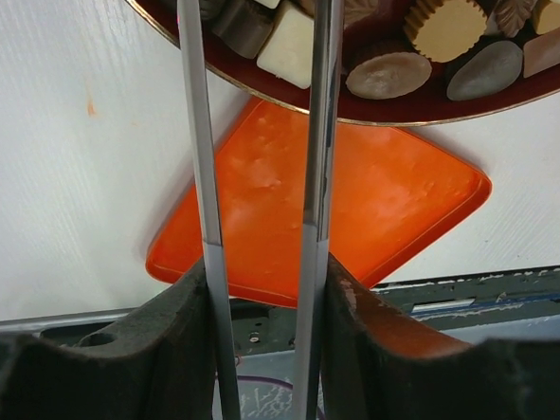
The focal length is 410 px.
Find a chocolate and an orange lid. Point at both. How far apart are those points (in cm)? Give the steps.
Chocolate: at (243, 25), depth ≈ 15.1 cm
Orange lid: at (407, 191), depth ≈ 27.3 cm
Offset across the image ≈ 11.6 cm
Depth offset = 27.3 - 15.1 = 12.2 cm
Total distance = √(offset across the image² + depth offset²) = √(11.6² + 12.2²) = 16.8 cm
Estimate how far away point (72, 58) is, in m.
0.17
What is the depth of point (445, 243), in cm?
34.0
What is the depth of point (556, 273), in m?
0.42
